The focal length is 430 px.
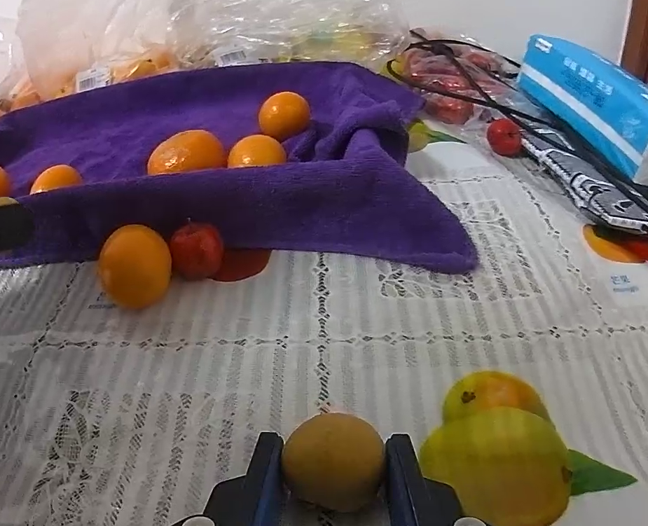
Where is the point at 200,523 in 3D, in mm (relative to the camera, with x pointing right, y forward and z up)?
(-25, 69, -49)

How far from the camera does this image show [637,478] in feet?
0.34

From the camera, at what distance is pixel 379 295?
175 mm

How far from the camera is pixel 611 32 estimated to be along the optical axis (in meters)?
0.43

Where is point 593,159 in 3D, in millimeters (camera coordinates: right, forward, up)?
(187, 256, 81)

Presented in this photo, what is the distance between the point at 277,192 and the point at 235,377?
0.08m

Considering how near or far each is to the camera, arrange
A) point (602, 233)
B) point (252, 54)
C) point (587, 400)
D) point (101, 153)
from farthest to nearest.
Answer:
point (252, 54), point (101, 153), point (602, 233), point (587, 400)

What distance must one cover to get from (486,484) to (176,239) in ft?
0.50

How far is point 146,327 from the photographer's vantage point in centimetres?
16.3

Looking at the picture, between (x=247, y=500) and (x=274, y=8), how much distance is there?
14.12 inches

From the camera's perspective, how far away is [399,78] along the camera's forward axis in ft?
1.07

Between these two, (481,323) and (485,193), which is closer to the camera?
(481,323)

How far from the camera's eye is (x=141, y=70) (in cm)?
38.1

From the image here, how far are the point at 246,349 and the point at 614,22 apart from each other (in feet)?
2.04

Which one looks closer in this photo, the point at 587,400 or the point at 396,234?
the point at 587,400

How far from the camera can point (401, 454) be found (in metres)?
0.10

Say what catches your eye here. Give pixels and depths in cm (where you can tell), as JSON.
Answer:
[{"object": "lace tablecloth", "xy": [396, 316]}, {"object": "blue tissue pack", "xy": [607, 106], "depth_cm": 25.0}, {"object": "towel", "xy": [326, 190], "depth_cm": 18.1}]

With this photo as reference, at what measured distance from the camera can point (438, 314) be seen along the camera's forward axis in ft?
0.55
